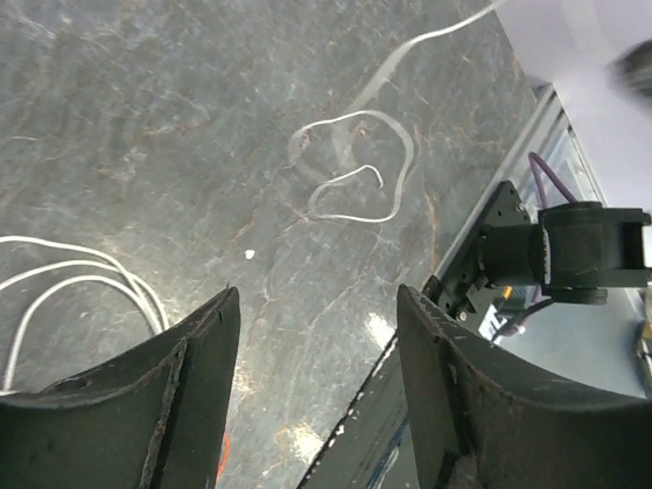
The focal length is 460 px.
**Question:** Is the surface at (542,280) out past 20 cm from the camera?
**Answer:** yes

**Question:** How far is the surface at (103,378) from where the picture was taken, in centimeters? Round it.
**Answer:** Looks like 8 cm.

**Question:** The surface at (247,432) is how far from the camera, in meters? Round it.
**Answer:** Somewhere near 0.31 m.

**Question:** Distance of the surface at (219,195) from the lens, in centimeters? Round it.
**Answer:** Roughly 31 cm from the viewpoint.

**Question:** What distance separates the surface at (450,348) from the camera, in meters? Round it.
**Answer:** Approximately 0.09 m.

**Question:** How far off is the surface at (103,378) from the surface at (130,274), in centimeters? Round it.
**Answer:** 21 cm

